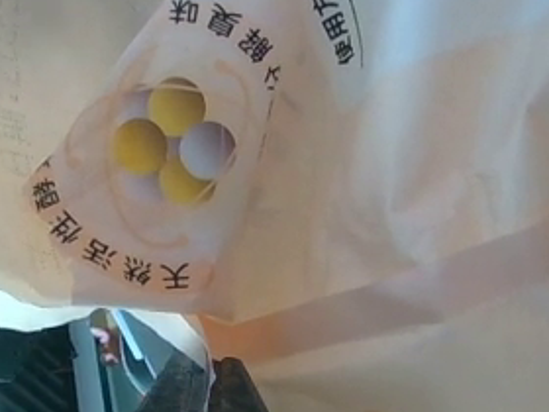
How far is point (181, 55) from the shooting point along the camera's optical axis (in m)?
0.137

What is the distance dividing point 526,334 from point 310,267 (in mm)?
46

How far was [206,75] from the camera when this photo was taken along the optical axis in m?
0.139

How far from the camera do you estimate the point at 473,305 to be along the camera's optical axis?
156 millimetres

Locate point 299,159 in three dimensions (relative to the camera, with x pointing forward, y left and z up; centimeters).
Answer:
(15.7, -0.5, 0.9)

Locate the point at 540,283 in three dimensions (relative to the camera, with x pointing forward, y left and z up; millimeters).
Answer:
(161, -54, -16)

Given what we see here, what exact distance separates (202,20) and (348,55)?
0.033 meters

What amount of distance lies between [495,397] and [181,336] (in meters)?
0.066

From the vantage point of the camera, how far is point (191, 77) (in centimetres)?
13.8

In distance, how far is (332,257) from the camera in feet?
0.509

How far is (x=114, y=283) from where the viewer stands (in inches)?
5.25

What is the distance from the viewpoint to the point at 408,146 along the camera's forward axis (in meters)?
0.157

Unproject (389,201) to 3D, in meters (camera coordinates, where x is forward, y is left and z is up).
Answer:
(0.156, -0.023, 0.001)

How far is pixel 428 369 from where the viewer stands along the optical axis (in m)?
0.152

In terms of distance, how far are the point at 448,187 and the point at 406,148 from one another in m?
0.011

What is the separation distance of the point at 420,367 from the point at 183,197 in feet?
0.188

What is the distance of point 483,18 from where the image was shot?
0.157 meters
